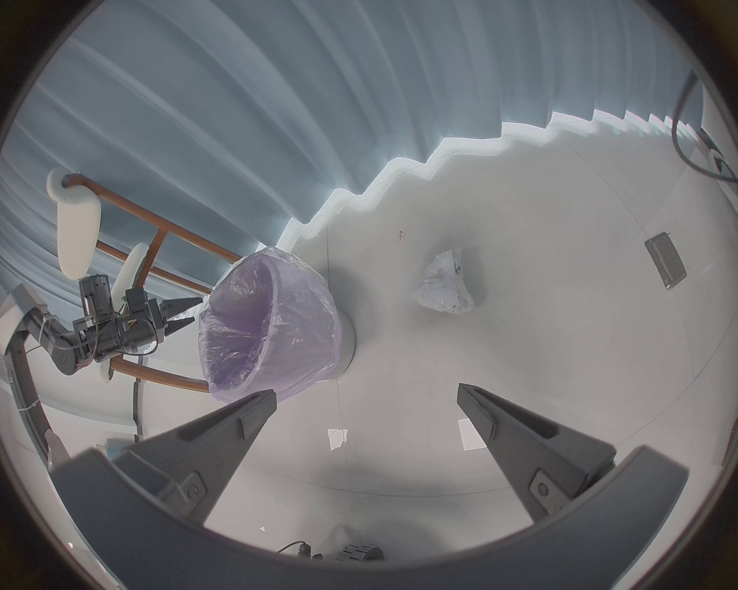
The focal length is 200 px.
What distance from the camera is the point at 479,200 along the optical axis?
1.335 ft

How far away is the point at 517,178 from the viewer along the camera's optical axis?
1.230 ft

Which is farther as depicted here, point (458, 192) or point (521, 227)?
point (458, 192)

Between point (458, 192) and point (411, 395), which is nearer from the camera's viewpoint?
point (411, 395)

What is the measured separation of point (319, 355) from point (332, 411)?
22.1 centimetres

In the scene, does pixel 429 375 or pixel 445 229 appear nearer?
pixel 429 375

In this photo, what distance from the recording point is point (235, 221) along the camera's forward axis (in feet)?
1.81

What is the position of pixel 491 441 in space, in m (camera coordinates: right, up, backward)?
(0.052, -0.061, -0.063)

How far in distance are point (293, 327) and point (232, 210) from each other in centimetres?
54.0

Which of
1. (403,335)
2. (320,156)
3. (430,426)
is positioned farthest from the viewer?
(320,156)

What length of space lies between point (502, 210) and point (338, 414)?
1.905 ft

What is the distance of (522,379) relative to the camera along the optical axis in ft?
0.87

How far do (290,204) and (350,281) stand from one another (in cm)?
30.9

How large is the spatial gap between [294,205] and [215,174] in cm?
26.5

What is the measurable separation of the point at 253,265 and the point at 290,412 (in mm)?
385

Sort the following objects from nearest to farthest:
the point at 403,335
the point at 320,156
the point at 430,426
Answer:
the point at 430,426, the point at 403,335, the point at 320,156

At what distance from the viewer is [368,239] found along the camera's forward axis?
0.53 metres

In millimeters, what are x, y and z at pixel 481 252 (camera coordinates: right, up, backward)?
(233, 89, -370)

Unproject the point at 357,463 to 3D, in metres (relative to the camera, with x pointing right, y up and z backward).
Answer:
(-0.022, -0.344, -0.334)

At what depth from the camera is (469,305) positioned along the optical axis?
31.5cm

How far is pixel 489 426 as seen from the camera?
0.06 metres

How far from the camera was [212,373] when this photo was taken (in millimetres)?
258

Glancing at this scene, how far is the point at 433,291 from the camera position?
1.088 ft
